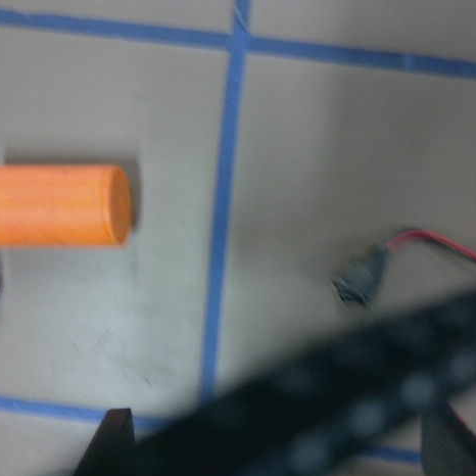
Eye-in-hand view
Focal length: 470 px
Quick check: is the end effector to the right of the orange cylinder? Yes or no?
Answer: Yes
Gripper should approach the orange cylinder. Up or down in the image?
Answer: Up
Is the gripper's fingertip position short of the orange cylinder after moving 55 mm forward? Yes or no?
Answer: Yes
